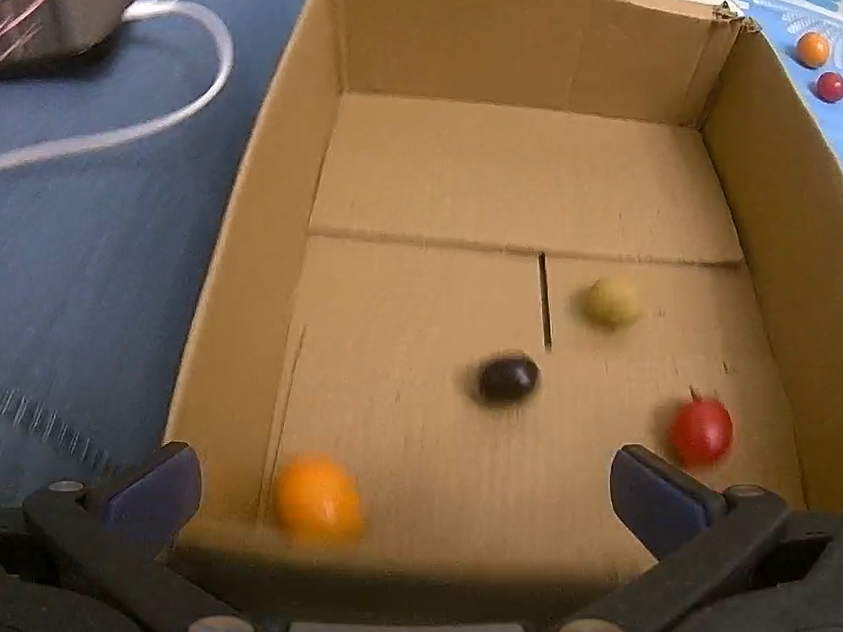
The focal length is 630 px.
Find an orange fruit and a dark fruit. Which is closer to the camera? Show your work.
Orange fruit: at (318, 499), depth ≈ 23.5 cm
Dark fruit: at (508, 380), depth ≈ 28.6 cm
Comparison: 23.5 < 28.6
Answer: orange fruit
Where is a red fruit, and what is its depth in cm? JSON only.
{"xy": [703, 431], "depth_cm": 26.1}
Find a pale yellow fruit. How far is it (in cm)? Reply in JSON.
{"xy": [612, 304], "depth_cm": 32.3}
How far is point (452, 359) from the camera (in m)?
0.31
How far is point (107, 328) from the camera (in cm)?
22.4
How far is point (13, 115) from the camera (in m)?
0.22
